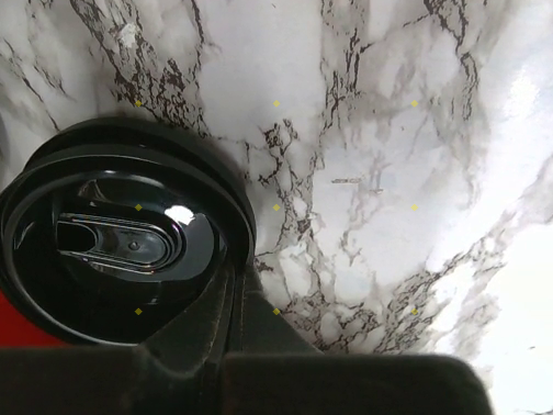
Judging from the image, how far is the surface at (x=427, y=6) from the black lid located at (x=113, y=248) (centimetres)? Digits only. 13.0
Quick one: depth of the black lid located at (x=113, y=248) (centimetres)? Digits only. 15.9
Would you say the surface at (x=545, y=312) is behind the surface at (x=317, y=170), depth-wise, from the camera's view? Yes.
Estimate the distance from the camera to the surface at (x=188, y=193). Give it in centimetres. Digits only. 13.9
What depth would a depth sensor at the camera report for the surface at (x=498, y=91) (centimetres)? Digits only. 13.1
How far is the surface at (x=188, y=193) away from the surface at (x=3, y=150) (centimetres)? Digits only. 9.3
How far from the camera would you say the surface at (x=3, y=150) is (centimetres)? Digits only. 17.3
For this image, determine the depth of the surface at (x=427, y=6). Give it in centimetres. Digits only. 11.9
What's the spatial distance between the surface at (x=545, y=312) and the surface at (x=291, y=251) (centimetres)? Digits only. 11.3
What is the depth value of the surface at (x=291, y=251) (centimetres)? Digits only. 18.7
